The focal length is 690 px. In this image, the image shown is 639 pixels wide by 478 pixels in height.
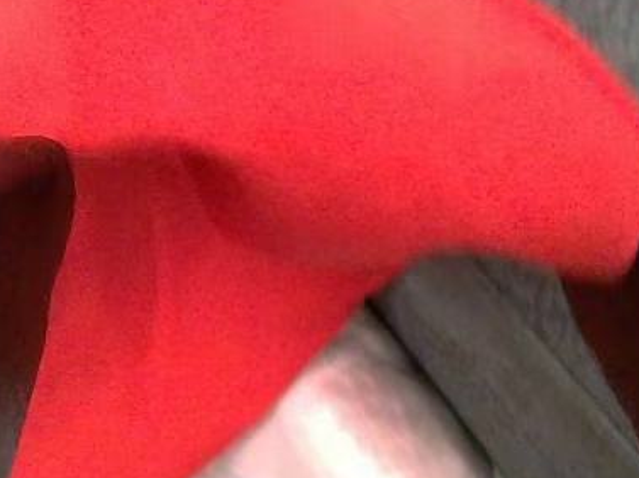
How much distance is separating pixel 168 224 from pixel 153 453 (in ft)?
0.186

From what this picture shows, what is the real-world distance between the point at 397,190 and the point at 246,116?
0.069ft

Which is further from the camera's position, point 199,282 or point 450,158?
point 199,282

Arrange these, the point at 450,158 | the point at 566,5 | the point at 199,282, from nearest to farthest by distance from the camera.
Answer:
the point at 450,158, the point at 566,5, the point at 199,282

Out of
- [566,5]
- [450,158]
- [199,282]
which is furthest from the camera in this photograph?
[199,282]

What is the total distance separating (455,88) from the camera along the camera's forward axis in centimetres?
7.1

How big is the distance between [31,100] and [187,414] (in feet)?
0.226

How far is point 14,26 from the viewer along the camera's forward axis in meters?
0.095

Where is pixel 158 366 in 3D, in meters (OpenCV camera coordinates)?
(-0.031, 0.024, 0.130)

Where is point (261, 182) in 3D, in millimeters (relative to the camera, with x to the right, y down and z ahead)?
(-7, -7, 85)

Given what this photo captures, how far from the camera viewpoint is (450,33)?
2.79 inches

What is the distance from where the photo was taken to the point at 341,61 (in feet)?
0.247

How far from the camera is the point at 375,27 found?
0.073 m

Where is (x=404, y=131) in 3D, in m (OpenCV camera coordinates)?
(0.009, -0.012, 0.074)

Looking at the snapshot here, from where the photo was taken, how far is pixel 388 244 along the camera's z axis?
3.20 inches

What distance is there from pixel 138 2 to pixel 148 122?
0.64 inches

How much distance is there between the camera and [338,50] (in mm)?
75

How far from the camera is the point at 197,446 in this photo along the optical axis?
0.141m

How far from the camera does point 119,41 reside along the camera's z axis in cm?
9.0

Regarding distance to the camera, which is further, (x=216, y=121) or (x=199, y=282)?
(x=199, y=282)

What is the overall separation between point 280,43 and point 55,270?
0.039 metres
